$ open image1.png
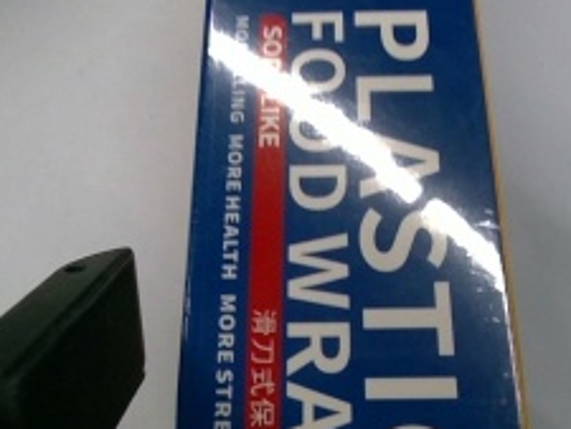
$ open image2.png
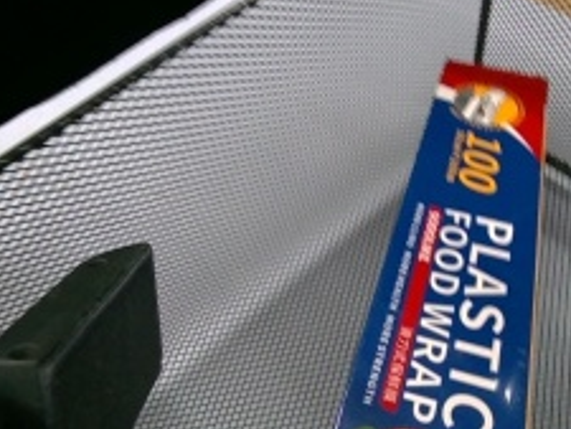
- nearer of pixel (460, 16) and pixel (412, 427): pixel (412, 427)
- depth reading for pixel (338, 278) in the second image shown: 29.8 centimetres
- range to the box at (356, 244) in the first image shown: 8.9 centimetres
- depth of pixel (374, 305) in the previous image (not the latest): 8.5 centimetres
